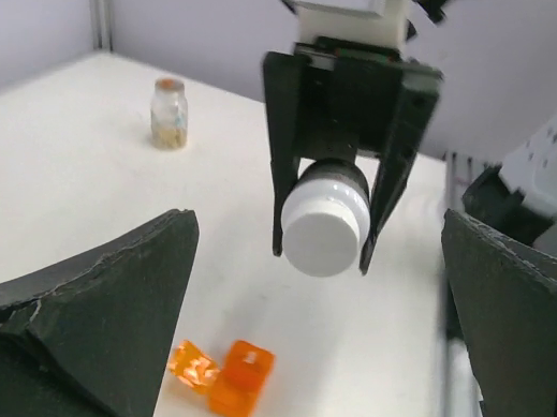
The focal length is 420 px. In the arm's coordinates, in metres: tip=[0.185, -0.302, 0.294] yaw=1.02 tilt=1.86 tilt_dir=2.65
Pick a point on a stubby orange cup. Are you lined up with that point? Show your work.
Stubby orange cup: at (242, 380)
Spot straight below the gripper: below the picture
Gap right in the picture ≈ -0.016 m
Gap up in the picture ≈ 0.079 m
Picture right, in the arm's axes = (cos(yaw), sin(yaw)) = (cos(1.02), sin(1.02)) = (0.523, 0.852)
Picture up, in the arm's axes = (-sin(yaw), cos(yaw)) = (-0.852, 0.523)
Move = gap right × picture right + gap up × picture up = -0.016 × (0.523, 0.852) + 0.079 × (-0.852, 0.523) = (-0.076, 0.028) m
New position = tip + move = (0.185, -0.302) + (-0.076, 0.028) = (0.109, -0.274) m
Distance to move = √((-0.076)² + 0.028²) = 0.081 m
Lined up (within 0.02 m)? 0.081 ≥ 0.02, so no
